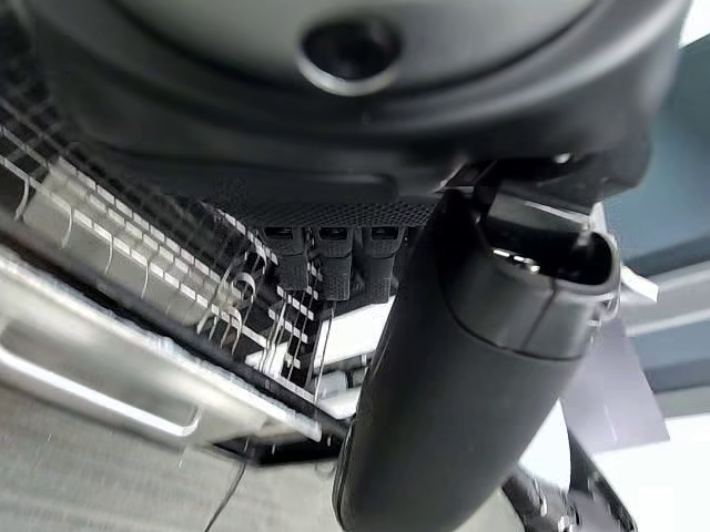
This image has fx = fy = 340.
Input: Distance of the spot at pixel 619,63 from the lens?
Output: 4.6 cm
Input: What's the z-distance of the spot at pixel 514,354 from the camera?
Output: 6.4 cm
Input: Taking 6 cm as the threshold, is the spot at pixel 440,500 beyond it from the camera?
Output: Yes
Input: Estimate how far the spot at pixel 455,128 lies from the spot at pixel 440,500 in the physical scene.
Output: 8.7 cm
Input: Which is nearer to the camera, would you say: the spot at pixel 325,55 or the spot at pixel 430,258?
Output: The spot at pixel 325,55
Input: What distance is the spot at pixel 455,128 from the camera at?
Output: 5.2 cm
